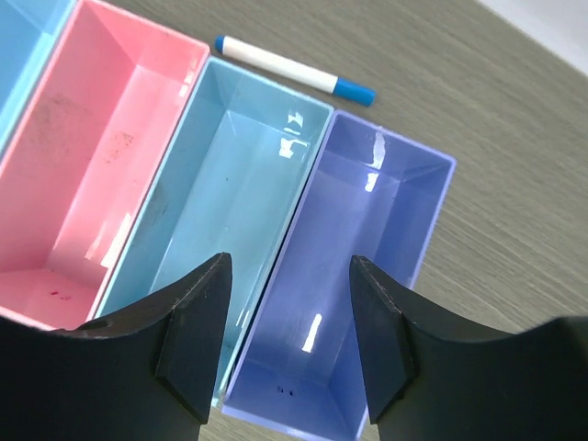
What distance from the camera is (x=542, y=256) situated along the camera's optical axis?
0.272m

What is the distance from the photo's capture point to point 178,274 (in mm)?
253

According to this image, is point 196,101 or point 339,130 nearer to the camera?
point 196,101

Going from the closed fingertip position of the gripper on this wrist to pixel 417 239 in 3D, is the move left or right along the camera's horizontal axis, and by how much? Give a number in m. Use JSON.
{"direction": "right", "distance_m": 0.075}

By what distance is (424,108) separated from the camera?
0.273 meters

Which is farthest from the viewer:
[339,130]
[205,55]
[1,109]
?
[1,109]

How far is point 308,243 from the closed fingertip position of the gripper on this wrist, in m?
0.111

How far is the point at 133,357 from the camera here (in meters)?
0.061

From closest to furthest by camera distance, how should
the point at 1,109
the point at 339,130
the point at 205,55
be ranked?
the point at 205,55 → the point at 339,130 → the point at 1,109

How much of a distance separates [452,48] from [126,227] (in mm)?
280

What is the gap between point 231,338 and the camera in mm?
251

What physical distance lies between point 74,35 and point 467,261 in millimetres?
290

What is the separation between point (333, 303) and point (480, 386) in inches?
8.30

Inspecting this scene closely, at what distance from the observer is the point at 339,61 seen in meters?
0.271

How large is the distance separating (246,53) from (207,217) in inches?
4.76

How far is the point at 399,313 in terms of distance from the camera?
0.278 ft

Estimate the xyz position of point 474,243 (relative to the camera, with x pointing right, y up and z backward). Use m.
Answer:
(0.135, -0.017, -0.269)

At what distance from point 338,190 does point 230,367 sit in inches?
5.51

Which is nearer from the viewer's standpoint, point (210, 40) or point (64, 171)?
point (64, 171)

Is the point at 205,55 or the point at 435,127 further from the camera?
the point at 435,127

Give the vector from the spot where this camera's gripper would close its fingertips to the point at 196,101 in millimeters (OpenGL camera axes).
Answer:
(-52, 83, -48)

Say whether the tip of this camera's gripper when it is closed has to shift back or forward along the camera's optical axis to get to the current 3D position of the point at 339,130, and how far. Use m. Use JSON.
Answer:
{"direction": "forward", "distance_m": 0.074}

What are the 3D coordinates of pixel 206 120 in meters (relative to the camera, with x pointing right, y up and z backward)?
(-0.057, 0.063, -0.228)

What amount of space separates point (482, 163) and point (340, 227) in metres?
0.122

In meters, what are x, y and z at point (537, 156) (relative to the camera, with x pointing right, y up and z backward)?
(0.188, 0.049, -0.277)

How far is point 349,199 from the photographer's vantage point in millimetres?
264

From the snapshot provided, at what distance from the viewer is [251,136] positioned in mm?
262
